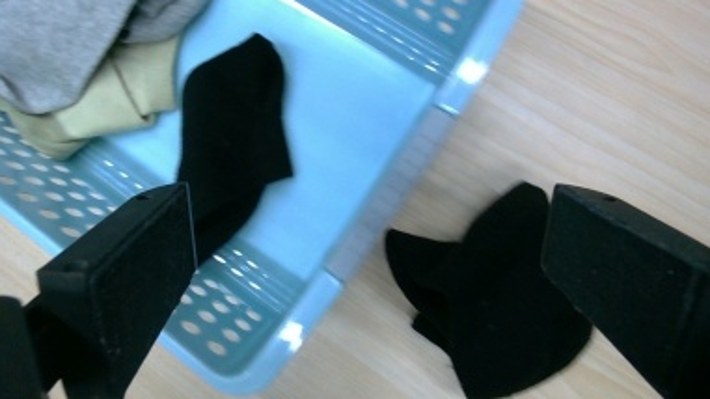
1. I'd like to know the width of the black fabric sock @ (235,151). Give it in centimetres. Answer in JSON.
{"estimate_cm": 5.8}
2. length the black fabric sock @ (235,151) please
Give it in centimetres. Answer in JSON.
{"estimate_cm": 10.1}
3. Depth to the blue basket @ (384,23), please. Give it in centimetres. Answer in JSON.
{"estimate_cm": 24.7}
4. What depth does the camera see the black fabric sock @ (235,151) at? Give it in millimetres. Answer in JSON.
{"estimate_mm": 226}
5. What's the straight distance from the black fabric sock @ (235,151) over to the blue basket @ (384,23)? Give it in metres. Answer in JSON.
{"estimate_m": 0.119}
